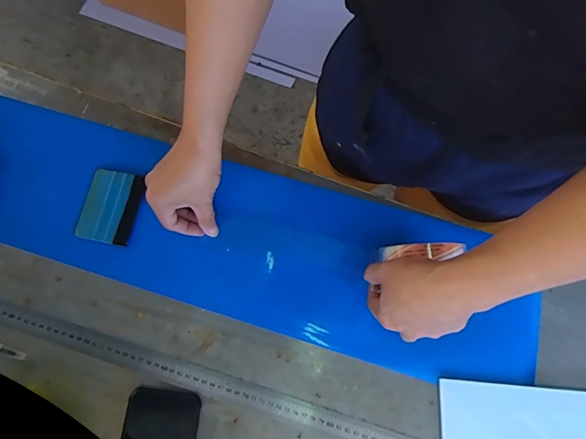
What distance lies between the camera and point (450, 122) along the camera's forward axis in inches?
16.47

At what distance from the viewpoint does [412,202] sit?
64.7 cm

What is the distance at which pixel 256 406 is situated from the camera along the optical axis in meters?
0.46

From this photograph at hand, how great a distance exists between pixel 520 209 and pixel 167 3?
1.42 metres

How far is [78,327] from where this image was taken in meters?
0.47

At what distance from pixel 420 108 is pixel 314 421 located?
1.180ft

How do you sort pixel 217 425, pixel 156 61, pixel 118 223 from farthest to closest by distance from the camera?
1. pixel 156 61
2. pixel 118 223
3. pixel 217 425

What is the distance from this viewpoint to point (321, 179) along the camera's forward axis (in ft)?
1.81

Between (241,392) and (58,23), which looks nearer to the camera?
(241,392)

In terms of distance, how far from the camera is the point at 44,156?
1.729 ft

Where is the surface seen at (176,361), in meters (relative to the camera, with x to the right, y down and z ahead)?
(-0.137, 0.168, 0.464)

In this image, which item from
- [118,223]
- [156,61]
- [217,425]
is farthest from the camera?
[156,61]

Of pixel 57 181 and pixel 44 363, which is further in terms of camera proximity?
pixel 57 181

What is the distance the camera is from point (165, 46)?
4.806ft

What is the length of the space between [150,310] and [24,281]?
0.17 m

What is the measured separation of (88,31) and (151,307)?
141.6 centimetres

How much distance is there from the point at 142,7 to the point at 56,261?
1291 mm

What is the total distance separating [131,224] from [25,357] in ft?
0.65

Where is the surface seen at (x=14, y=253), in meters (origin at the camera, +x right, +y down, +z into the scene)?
(-0.354, 0.043, 0.482)

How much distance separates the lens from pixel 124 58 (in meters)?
1.44

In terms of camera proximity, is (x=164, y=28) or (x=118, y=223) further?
(x=164, y=28)

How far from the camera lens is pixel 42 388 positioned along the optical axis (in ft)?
1.46

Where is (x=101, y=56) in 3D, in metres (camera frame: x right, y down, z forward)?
(-0.716, -0.607, 1.442)
